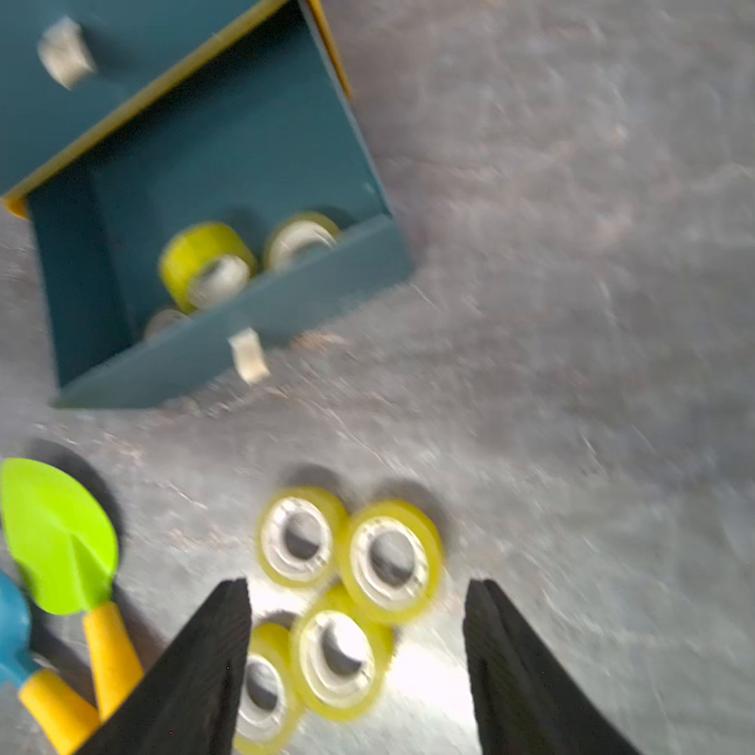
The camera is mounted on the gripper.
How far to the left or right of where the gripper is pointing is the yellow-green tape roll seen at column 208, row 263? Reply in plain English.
That's 7.4 centimetres left.
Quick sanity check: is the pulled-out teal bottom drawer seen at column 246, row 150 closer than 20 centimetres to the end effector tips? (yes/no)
No
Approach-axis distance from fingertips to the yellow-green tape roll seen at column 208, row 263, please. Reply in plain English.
15.1 centimetres forward.
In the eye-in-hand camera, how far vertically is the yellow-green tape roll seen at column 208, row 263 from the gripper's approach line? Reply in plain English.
Go 3.6 centimetres up.
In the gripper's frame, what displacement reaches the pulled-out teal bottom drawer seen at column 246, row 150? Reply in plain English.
Shift 6.9 centimetres left, 8.3 centimetres up and 23.2 centimetres forward.
